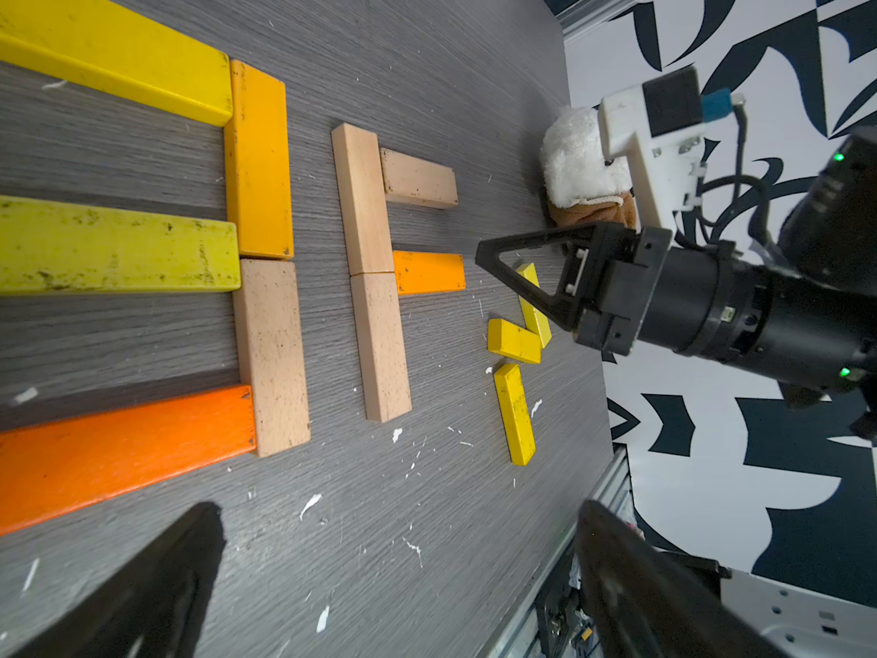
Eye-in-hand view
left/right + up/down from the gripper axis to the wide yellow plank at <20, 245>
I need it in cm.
12.2 cm left, 5.3 cm up
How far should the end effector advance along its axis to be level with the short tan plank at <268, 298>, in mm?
105 mm
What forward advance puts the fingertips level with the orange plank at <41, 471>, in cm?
2.4 cm
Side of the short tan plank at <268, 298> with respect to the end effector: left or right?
Left
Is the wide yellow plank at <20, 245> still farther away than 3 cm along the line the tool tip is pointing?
Yes
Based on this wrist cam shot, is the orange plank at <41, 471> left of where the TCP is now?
Yes
